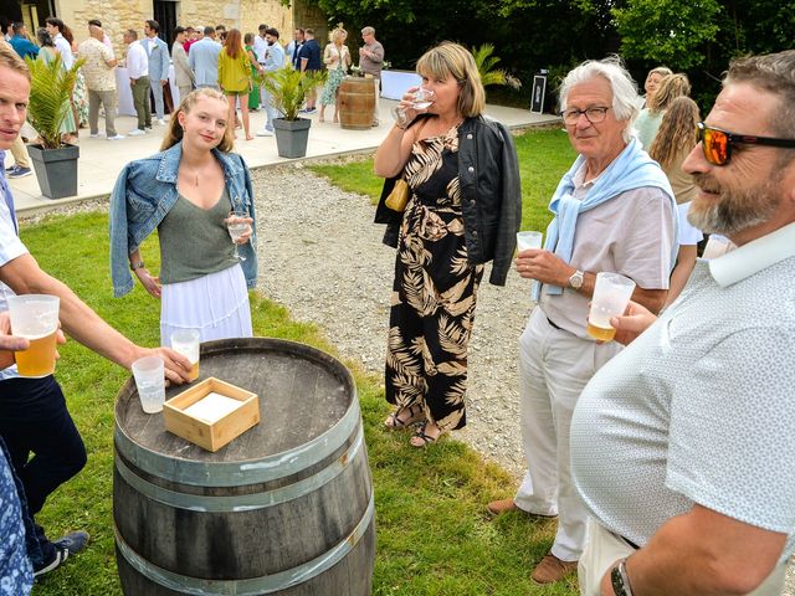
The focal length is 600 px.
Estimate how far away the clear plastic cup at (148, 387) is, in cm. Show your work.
Edges: (145, 356), (157, 413)
Real size ≈ 20.0 cm
Size in pixels = sqrt((157 - 145)^2 + (413 - 356)^2) = 58 px
Depth = focal length * real size / size in pixels = 600 * 20.0 / 58 = 206.9 cm
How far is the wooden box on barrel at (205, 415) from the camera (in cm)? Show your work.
Edges: (161, 414), (260, 414)
Real size ≈ 31.7 cm
Size in pixels = 260 - 161 = 99 px
Depth = focal length * real size / size in pixels = 600 * 31.7 / 99 = 192.1 cm
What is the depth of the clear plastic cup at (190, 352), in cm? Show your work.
Edges: (189, 328), (189, 381)
Real size ≈ 19.8 cm
Size in pixels = 381 - 328 = 53 px
Depth = focal length * real size / size in pixels = 600 * 19.8 / 53 = 224.2 cm
